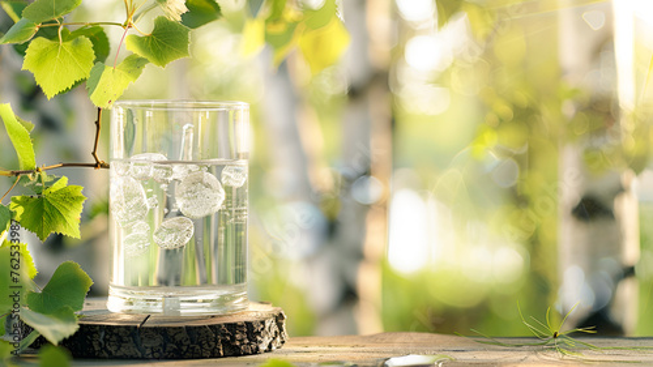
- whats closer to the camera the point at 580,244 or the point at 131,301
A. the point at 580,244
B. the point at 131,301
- B
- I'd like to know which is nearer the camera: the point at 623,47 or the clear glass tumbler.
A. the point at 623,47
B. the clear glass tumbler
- B
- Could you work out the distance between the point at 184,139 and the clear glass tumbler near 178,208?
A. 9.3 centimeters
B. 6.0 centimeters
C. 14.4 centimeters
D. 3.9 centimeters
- D
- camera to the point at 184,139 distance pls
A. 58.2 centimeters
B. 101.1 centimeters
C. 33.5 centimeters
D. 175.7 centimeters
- A
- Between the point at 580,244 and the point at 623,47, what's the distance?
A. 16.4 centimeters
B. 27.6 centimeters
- A
